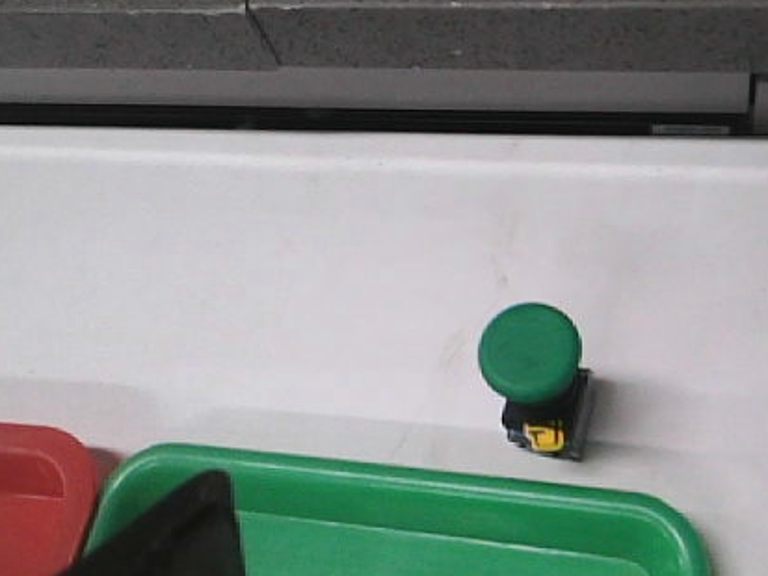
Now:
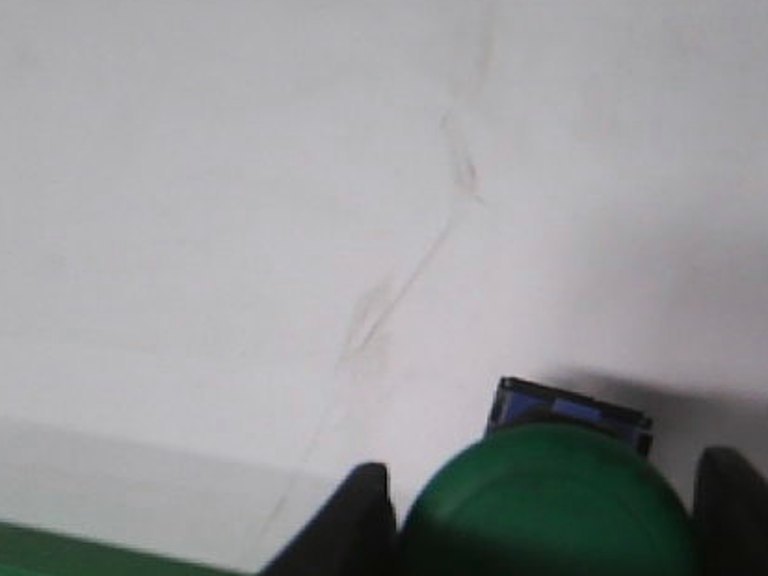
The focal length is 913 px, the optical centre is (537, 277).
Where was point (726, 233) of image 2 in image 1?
[626, 300]
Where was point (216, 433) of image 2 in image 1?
[372, 405]
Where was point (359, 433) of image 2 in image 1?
[446, 401]
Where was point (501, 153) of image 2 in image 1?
[519, 272]
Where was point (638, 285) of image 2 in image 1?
[585, 325]
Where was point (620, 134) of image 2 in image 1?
[575, 261]
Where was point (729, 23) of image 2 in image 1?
[624, 215]
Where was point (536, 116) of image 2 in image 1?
[536, 256]
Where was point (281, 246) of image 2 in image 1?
[410, 318]
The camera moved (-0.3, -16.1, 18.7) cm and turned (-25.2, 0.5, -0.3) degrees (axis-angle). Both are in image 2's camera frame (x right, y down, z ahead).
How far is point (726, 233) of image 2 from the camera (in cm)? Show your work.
Same point in image 1: (626, 300)
Lens distortion: small
Without the rotation = (626, 300) rotated by (25.2, -0.5, 0.3) degrees = (627, -124)
Disparity in y = -124 − 233 = -357 px
Pixels from centre = -124 − 277 = -401 px
Depth = (focal length × move down − pixels from centre × move ahead) ÷ disparity = (913 × (-16.1) − (-401) × 18.7) ÷ (-357) = (-14699.3 − (-7498.7)) ÷ (-357) = -7200.6 ÷ (-357) = 20.2 cm
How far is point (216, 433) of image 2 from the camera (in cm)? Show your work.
Same point in image 1: (372, 405)
Lens distortion: small
Without the rotation = (372, 405) rotated by (25.2, -0.5, 0.3) degrees = (358, -7)
Disparity in y = -7 − 433 = -440 px
Pixels from centre = -7 − 277 = -284 px
Depth = (focal length × move down − pixels from centre × move ahead) ÷ disparity = (913 × (-16.1) − (-284) × 18.7) ÷ (-440) = (-14699.3 − (-5310.8)) ÷ (-440) = -9388.5 ÷ (-440) = 21.3 cm
